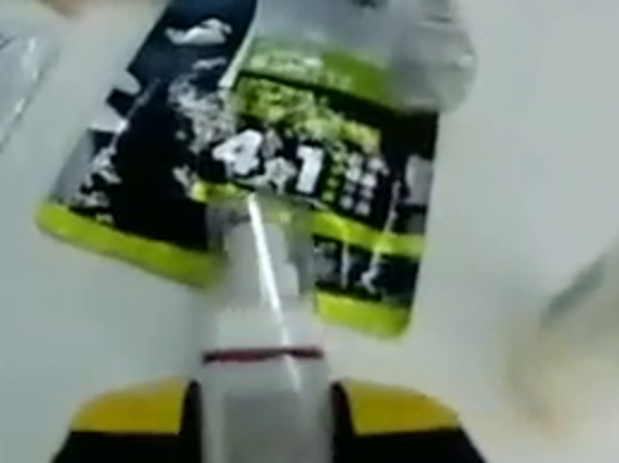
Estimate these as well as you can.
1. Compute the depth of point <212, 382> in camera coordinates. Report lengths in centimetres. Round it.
10
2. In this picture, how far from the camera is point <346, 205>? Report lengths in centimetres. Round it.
15
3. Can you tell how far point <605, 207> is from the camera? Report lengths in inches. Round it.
6
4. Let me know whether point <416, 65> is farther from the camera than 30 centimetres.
no
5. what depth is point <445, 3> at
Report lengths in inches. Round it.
6
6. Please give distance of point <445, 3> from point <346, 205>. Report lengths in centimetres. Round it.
8
